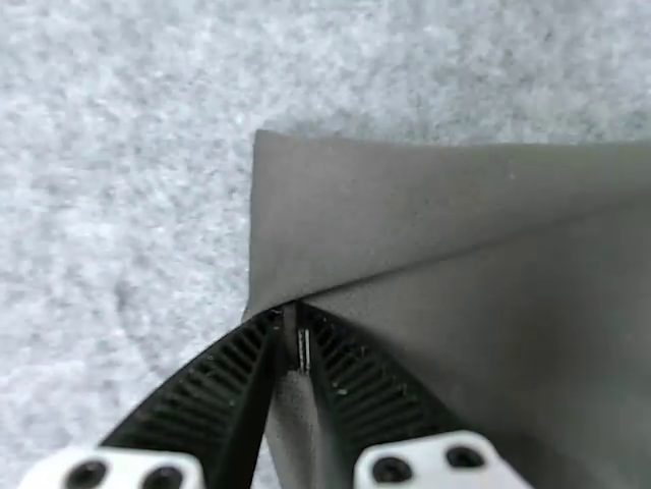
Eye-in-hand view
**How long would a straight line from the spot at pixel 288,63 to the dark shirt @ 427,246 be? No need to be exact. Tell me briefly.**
Between the spot at pixel 288,63 and the dark shirt @ 427,246, the distance is 0.06 meters.

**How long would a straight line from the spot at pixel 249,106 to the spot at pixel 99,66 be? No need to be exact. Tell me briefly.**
Between the spot at pixel 249,106 and the spot at pixel 99,66, the distance is 0.04 meters.

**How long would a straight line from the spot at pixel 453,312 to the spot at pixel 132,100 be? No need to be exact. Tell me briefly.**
Between the spot at pixel 453,312 and the spot at pixel 132,100, the distance is 0.10 meters.

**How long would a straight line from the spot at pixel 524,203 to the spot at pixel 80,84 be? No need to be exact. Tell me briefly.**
Between the spot at pixel 524,203 and the spot at pixel 80,84, the distance is 0.12 meters.

